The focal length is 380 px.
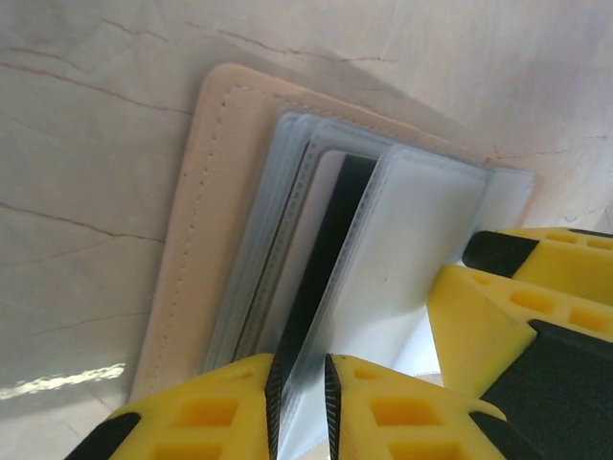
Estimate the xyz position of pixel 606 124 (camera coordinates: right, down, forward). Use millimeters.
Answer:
(147, -51, 178)

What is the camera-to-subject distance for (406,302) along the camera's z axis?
11.9cm

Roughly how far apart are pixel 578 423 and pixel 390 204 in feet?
0.208

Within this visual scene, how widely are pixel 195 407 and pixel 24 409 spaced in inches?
1.51

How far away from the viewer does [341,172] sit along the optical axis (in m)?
0.083

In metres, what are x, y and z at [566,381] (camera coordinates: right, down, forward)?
(0.059, 0.033, 0.082)

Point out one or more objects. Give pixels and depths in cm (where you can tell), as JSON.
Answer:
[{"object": "clear sleeve", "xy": [401, 249]}, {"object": "pale striped card", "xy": [330, 219], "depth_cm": 8.4}]

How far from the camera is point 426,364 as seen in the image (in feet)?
0.563

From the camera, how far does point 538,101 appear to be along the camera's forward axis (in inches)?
5.24

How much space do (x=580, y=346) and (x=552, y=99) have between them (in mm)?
99

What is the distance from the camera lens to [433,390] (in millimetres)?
70

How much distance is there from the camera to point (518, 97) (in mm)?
124

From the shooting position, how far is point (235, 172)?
78 mm

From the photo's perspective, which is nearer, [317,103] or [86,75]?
[86,75]

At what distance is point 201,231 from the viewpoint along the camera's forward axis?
0.079 meters

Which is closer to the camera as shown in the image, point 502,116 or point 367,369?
point 367,369

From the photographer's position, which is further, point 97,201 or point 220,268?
point 220,268

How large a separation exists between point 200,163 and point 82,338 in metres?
0.043
